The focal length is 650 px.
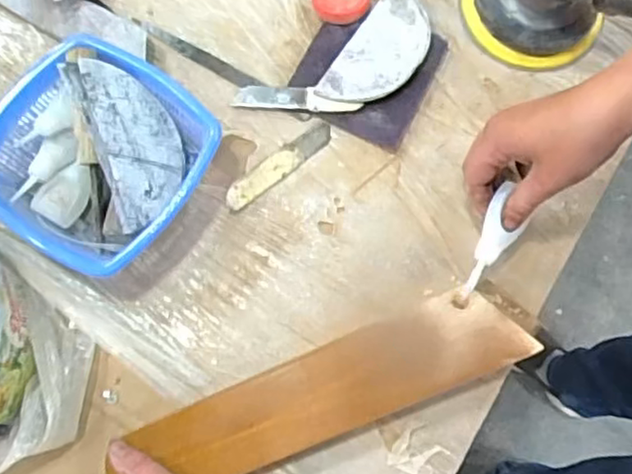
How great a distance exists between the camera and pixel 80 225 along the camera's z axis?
1.671 feet

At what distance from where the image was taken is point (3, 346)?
437mm

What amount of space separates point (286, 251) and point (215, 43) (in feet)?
0.607

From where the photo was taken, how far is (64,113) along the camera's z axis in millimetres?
501

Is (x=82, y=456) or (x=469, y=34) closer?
(x=82, y=456)

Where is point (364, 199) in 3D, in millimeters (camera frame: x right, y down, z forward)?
(38, -29, 506)

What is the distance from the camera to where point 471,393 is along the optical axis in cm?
47.6

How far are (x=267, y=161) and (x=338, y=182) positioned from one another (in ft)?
0.190

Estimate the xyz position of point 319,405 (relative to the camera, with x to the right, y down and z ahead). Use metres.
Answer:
(0.003, 0.115, 0.448)

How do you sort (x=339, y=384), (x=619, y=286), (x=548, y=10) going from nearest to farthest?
1. (x=339, y=384)
2. (x=548, y=10)
3. (x=619, y=286)

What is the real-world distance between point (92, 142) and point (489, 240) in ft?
0.945

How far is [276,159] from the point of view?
0.514 m

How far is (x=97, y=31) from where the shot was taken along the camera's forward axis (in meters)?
0.524

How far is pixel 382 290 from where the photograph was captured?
492 millimetres

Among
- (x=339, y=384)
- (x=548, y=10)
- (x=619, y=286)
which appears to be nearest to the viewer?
(x=339, y=384)

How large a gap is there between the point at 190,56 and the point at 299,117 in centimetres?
10.7

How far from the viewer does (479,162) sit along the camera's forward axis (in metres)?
0.444

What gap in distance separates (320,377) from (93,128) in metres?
0.234

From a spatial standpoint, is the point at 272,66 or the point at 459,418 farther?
the point at 272,66

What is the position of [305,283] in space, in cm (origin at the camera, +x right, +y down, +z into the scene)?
(-0.8, 3.5, 49.5)

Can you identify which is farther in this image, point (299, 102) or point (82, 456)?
point (299, 102)

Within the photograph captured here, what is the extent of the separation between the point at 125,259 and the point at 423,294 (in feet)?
0.711

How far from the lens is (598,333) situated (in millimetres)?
1182
